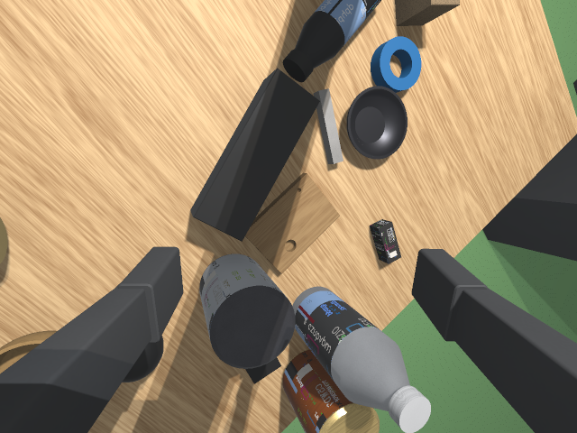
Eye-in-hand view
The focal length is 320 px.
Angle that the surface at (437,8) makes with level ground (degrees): 88
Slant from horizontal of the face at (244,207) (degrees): 0
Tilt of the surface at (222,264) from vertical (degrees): 0
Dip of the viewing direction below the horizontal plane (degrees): 68
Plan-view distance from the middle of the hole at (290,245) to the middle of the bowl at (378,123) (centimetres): 17.8
